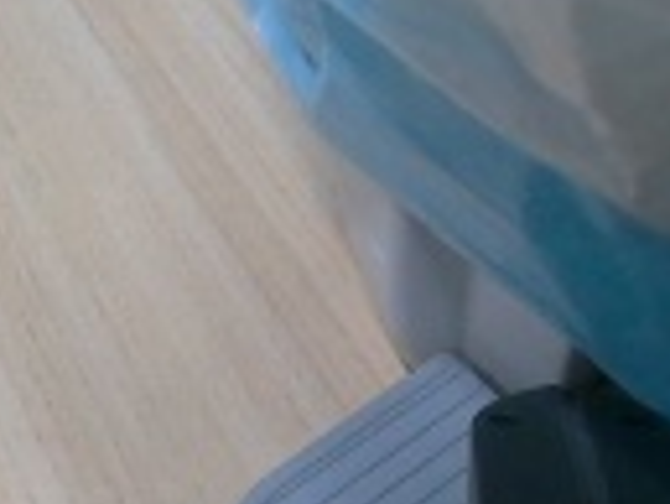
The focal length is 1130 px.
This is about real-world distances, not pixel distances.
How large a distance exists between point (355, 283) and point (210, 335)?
0.78 inches

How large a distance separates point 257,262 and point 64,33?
0.170 feet

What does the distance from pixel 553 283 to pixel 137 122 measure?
0.320 feet

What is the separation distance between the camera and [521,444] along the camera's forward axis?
0.086 meters

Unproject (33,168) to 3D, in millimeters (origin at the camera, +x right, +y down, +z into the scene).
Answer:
(-39, -10, 157)

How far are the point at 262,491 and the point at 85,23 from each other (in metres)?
0.088

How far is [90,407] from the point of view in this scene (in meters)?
0.133

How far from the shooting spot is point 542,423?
8.9 centimetres

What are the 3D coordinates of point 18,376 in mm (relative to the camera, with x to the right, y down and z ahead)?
(-37, 15, 136)

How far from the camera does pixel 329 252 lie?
148 millimetres

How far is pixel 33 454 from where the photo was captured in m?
0.129

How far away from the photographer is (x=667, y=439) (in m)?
0.084

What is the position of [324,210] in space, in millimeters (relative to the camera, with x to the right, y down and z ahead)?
(-1, -5, 152)

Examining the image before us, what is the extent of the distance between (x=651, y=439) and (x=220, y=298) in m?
0.070

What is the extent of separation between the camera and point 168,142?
160 mm

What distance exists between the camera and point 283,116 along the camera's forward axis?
164 millimetres

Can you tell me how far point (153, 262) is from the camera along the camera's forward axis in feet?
0.482
